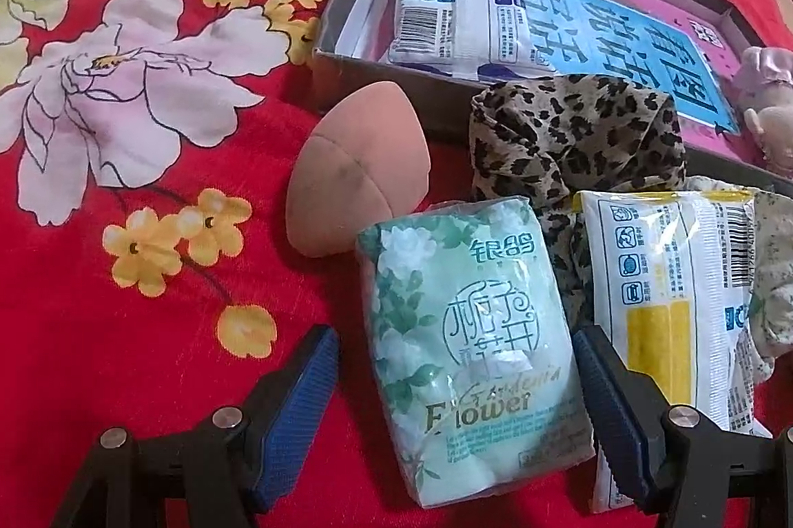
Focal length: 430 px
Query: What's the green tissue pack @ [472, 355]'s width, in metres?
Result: 0.050 metres
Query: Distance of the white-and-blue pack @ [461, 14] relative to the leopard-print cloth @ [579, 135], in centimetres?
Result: 7.7 centimetres
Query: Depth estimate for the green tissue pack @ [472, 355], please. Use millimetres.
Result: 100 millimetres
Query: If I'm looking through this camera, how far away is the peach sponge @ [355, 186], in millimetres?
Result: 110 millimetres
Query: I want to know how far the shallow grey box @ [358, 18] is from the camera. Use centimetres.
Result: 17.3 centimetres
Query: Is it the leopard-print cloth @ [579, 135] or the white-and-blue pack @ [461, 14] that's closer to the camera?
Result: the leopard-print cloth
